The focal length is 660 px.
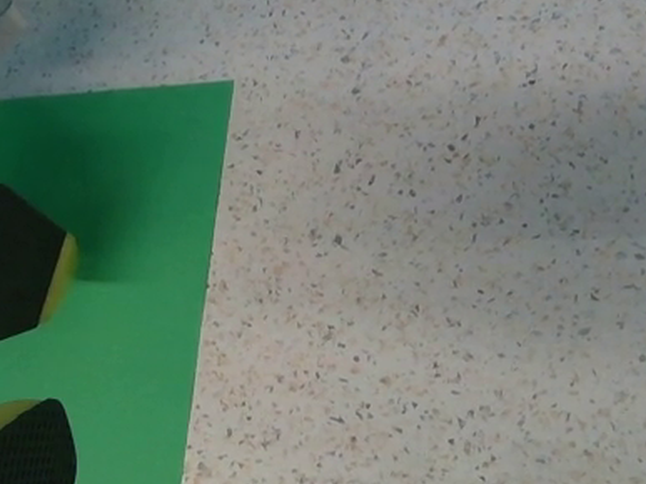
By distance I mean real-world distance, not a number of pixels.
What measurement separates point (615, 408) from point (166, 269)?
0.182 meters

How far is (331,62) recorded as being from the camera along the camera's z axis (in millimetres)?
290

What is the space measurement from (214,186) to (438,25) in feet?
0.397

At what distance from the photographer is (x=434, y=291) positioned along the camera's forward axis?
0.809ft

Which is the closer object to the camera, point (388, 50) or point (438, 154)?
point (438, 154)

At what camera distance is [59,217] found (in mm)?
306

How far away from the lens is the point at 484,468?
0.224 metres

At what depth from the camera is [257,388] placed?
25.6 centimetres

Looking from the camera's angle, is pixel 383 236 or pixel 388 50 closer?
pixel 383 236

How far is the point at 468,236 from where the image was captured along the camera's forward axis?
24.9 centimetres

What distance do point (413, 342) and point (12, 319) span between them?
142mm

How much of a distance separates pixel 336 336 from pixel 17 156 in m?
0.185

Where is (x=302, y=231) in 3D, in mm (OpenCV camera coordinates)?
(-8, -5, 269)

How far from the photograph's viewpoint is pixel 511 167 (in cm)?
25.2

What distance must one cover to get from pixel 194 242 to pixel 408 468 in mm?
125

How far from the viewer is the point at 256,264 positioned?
27.1cm

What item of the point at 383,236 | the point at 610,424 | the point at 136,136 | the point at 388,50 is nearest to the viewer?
the point at 610,424

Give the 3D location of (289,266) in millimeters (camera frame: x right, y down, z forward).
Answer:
(-13, 9, 267)

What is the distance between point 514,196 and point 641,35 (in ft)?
0.285

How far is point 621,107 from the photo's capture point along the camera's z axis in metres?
0.245

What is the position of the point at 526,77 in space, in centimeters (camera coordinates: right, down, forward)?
(8.4, -6.8, 26.1)

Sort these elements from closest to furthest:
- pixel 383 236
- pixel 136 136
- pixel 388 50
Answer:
pixel 383 236 → pixel 388 50 → pixel 136 136

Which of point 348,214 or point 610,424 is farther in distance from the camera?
point 348,214
